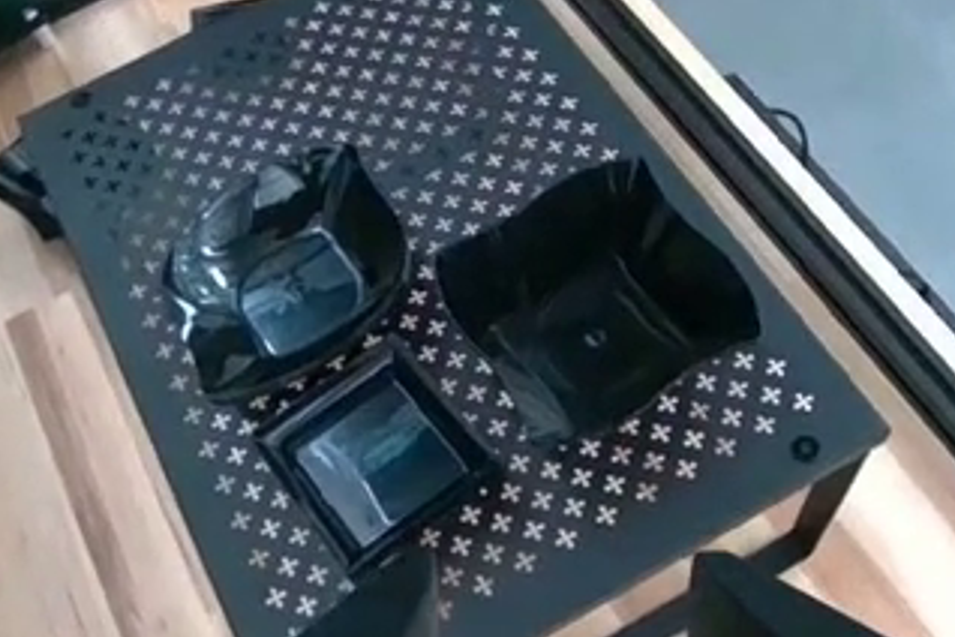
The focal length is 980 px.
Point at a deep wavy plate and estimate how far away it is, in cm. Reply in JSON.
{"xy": [593, 316], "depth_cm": 35.5}
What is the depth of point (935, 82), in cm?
160.4
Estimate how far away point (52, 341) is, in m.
0.57
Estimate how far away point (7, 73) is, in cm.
66.8
